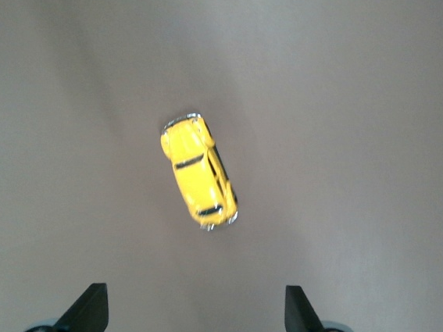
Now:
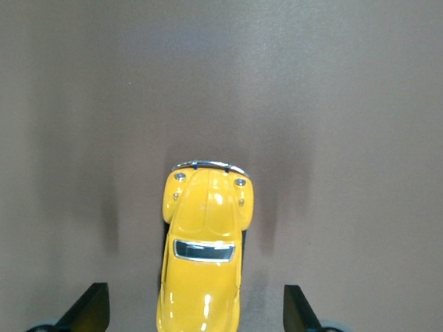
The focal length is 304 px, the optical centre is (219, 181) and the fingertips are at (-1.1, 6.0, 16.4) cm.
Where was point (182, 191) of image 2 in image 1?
[169, 140]
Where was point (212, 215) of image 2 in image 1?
[187, 144]
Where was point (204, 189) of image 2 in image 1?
[178, 133]
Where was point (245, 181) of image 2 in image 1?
[197, 119]
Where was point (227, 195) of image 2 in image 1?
[190, 131]
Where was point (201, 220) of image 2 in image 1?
[183, 148]
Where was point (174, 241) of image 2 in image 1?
[175, 165]
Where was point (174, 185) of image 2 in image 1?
[164, 138]
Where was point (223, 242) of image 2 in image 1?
[197, 154]
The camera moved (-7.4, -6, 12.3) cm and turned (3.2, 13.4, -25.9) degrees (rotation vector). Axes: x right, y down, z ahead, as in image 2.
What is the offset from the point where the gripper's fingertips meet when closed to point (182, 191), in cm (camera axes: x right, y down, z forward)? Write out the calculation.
Match in image 1: (169, 140)
Lens distortion: small
Corrected for the turn = (169, 140) rotated by (-3.2, -13.4, 25.9) degrees = (116, 120)
Disparity in y = 120 − 191 = -71 px
Pixels from centre = 120 − 181 = -61 px
Depth = (focal length × move down − pixels from centre × move ahead) / disparity = (304 × (-6) − (-61) × 12.3) / (-71) = (-1824 − (-750.3)) / (-71) = -1073.7 / (-71) = 15.1 cm
Right of the camera = (x − centre x) × depth / focal length = (182 − 219) × 15.1 / 304 = -1.8 cm
Down from the camera = (y − centre y) × depth / focal length = (191 − 181) × 15.1 / 304 = 0.5 cm
Offset = (right, down, depth) − fingertips = (-1.8, 0.5, 15.1) − (-1.1, 6.0, 16.4) = (-0.7, -5.5, -1.3) cm
Between the fingers? no
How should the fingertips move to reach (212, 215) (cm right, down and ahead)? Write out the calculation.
Match in image 1: (187, 144)
Lens distortion: small
Corrected for the turn = (187, 144) rotated by (-3.2, -13.4, 25.9) degrees = (132, 132)
Disparity in y = 132 − 215 = -83 px
Pixels from centre = 132 − 181 = -49 px
Depth = (focal length × move down − pixels from centre × move ahead) / disparity = (304 × (-6) − (-49) × 12.3) / (-83) = (-1824 − (-602.7)) / (-83) = -1221.3 / (-83) = 14.7 cm
Right of the camera = (x − centre x) × depth / focal length = (212 − 219) × 14.7 / 304 = -0.3 cm
Down from the camera = (y − centre y) × depth / focal length = (215 − 181) × 14.7 / 304 = 1.6 cm
Offset = (right, down, depth) − fingertips = (-0.3, 1.6, 14.7) − (-1.1, 6.0, 16.4) = (0.8, -4.4, -1.7) cm
Between the fingers? no
